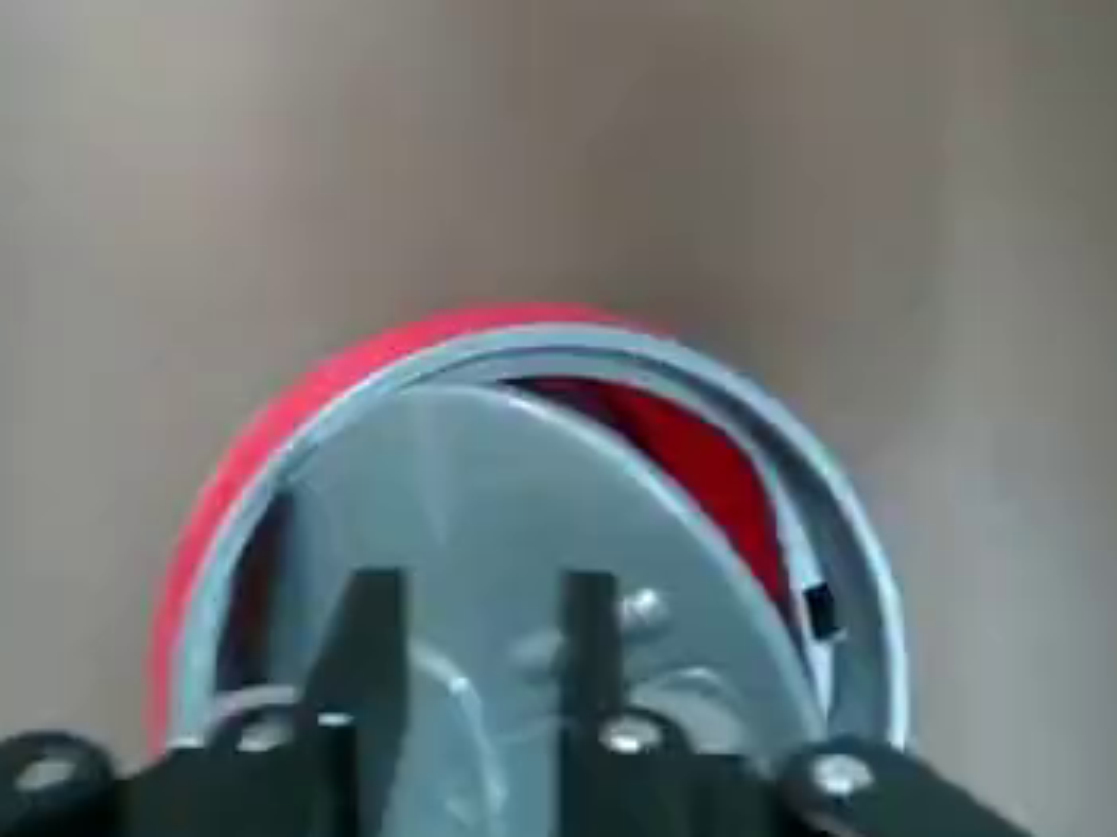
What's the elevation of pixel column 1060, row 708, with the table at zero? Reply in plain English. It's 0 centimeters up.
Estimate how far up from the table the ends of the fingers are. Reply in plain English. The tips are 32 centimeters up.
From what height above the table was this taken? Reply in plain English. The camera is at 48 centimeters.
